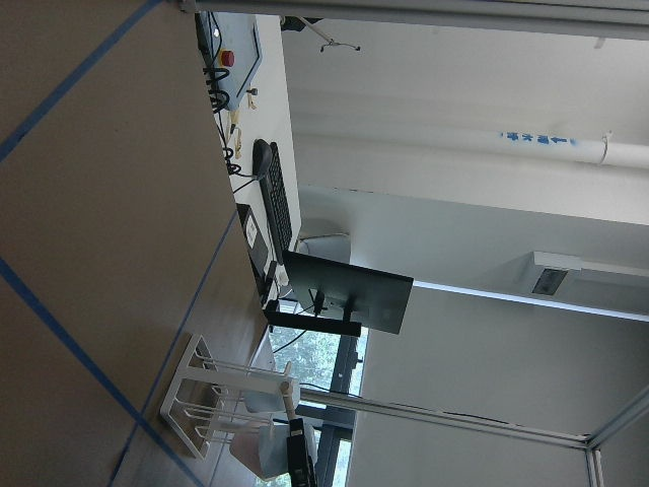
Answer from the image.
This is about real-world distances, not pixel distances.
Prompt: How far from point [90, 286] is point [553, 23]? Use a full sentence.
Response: The distance separating point [553, 23] and point [90, 286] is roughly 555 mm.

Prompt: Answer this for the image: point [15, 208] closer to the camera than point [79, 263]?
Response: Yes.

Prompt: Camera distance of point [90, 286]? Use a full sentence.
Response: From the lens, point [90, 286] is about 481 mm away.

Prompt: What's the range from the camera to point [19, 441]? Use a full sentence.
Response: Along the camera's viewing axis, point [19, 441] is 410 mm out.

